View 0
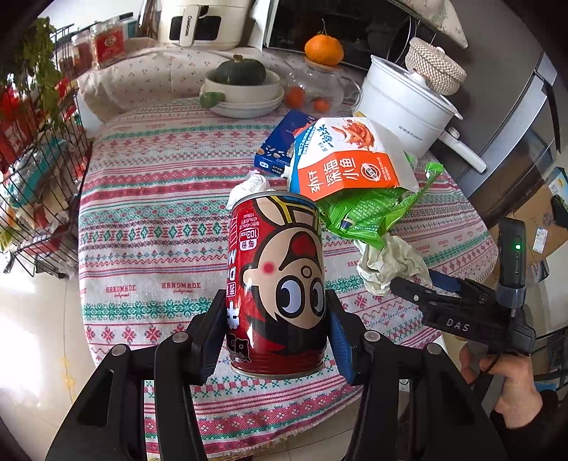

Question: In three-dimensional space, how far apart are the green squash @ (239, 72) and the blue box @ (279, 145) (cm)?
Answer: Roughly 18.3 cm.

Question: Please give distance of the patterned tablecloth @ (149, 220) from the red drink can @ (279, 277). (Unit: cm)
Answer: Roughly 21.9 cm in a straight line.

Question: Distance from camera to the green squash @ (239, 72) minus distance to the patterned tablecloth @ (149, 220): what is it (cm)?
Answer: Around 8.6 cm, I think.

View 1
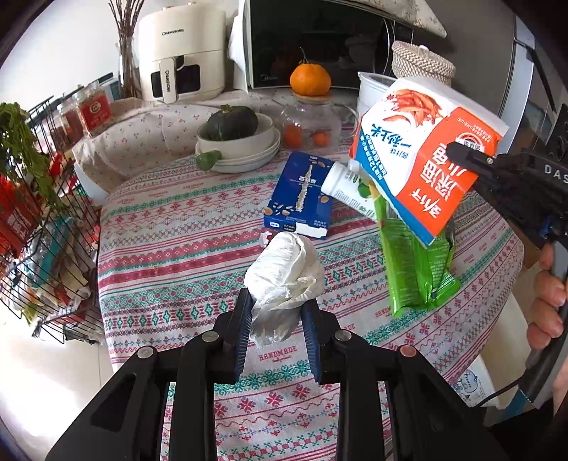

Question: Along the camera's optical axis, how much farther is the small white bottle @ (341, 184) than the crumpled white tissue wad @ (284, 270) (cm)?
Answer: Around 18.7 cm deeper.

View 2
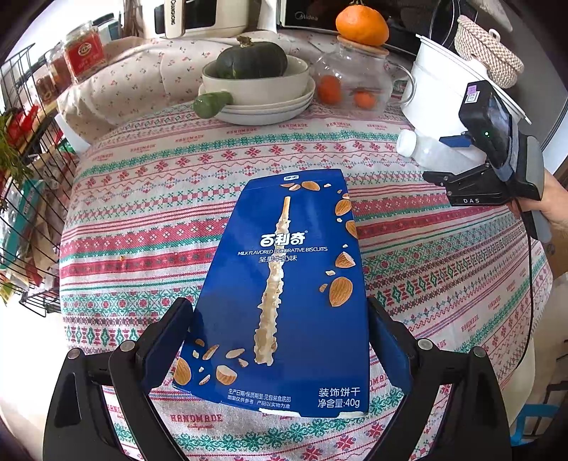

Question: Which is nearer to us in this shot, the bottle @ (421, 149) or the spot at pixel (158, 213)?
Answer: Closer: the spot at pixel (158, 213)

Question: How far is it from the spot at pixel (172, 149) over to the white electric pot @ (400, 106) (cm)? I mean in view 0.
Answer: I'd say 43.4 cm.

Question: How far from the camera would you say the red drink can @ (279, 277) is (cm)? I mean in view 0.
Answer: Somewhere near 8.6 cm.

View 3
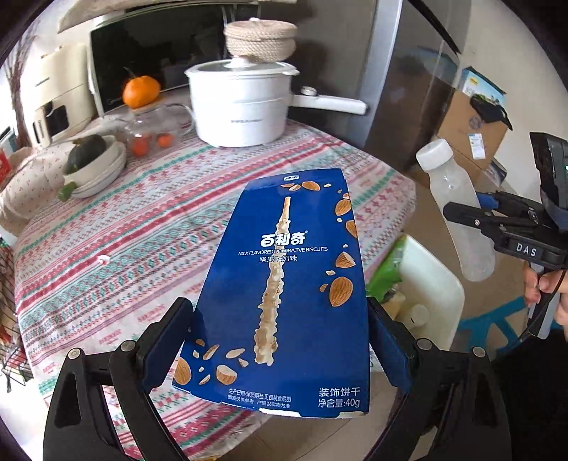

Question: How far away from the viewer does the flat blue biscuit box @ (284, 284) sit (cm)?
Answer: It's 10.2 cm away.

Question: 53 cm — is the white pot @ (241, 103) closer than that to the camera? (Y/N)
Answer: Y

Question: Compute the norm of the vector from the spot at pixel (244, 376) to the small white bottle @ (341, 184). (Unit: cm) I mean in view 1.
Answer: It's about 26.7 cm.

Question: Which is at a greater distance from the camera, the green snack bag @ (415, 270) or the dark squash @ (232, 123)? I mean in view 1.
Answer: Probably the dark squash.

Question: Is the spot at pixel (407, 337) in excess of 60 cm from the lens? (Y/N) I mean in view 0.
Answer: N

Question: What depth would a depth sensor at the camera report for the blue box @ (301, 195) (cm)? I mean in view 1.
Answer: The camera is 32.8 cm from the blue box @ (301, 195).

